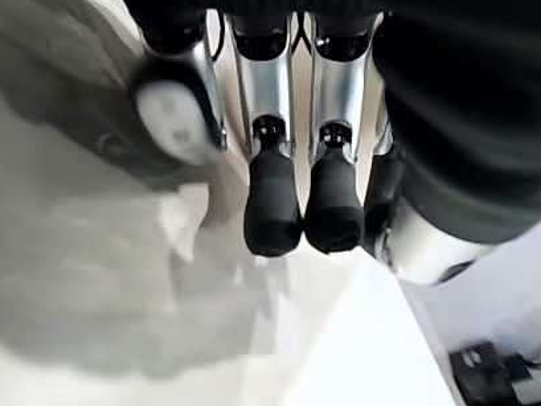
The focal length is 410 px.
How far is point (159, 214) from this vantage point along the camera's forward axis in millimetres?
118

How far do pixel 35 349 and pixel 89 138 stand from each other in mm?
49

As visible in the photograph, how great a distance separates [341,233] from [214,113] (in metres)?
0.05

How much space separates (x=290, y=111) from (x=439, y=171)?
76 millimetres

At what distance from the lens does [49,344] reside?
0.281 ft

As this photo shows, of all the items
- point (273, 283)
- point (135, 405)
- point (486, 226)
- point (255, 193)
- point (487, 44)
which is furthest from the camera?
point (273, 283)

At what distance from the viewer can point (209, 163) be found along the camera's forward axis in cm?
13.9

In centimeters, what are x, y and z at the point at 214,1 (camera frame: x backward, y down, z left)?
(-6.9, -3.3, 0.9)

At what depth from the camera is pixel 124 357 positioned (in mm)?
98

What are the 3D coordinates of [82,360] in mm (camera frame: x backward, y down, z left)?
(-90, 32, 38)

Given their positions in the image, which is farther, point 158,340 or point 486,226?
point 158,340

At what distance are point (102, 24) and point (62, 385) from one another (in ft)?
0.30

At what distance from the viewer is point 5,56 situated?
95 mm

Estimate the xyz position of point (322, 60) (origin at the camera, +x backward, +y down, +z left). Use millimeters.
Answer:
(-116, -41, -15)

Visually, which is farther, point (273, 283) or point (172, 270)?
point (273, 283)

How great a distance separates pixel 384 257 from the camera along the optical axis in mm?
112

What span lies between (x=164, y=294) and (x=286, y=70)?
7.3cm

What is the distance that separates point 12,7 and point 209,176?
0.07 meters

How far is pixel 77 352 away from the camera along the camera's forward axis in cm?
8.9

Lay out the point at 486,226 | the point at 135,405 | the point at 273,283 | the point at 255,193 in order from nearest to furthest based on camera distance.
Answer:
the point at 486,226 < the point at 135,405 < the point at 255,193 < the point at 273,283

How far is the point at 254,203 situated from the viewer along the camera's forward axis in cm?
12.0

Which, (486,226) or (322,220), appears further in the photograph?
(322,220)

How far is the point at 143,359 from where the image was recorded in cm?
10.2
